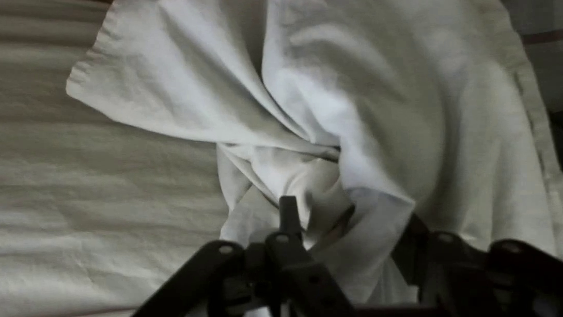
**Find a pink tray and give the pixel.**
The camera can't see the pink tray from here.

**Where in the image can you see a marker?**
No marker in view, so I can't say.

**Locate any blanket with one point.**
(389, 87)

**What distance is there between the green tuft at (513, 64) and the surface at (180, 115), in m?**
I don't see a green tuft.

